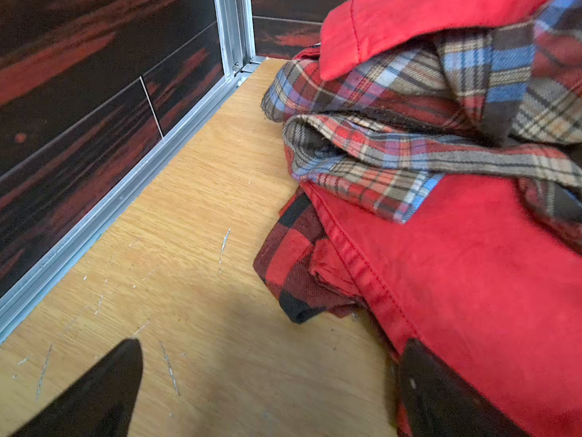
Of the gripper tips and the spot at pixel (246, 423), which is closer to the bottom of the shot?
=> the spot at pixel (246, 423)
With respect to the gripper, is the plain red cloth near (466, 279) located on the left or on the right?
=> right
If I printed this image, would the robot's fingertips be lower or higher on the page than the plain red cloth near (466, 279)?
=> lower
